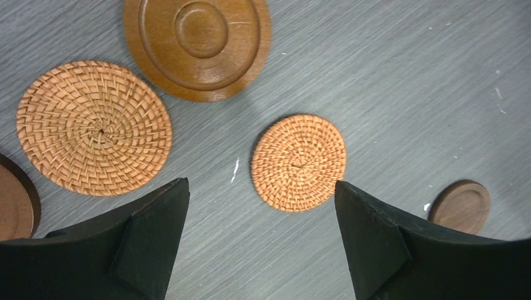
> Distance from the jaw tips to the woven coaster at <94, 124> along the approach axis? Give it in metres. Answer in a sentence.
The remaining forward travel before the fingers are even with the woven coaster at <94, 124> is 0.067 m.
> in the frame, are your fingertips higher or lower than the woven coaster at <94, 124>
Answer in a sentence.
The fingertips are lower in the frame.
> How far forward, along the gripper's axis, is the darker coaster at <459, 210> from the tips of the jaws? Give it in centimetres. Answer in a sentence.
Only counting the approach direction, the darker coaster at <459, 210> is forward of the fingertip plane by 7.7 cm.
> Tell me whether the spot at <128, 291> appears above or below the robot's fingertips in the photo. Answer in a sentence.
The spot at <128, 291> appears below the robot's fingertips in the photo.
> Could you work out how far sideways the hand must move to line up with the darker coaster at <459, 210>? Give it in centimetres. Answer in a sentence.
Relative to the jaws, the side-to-side position of the darker coaster at <459, 210> is 24.7 cm to the right.
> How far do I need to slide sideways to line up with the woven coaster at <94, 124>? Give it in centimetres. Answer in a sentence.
With respect to the gripper tips, the lateral displacement of the woven coaster at <94, 124> is 12.9 cm to the left.
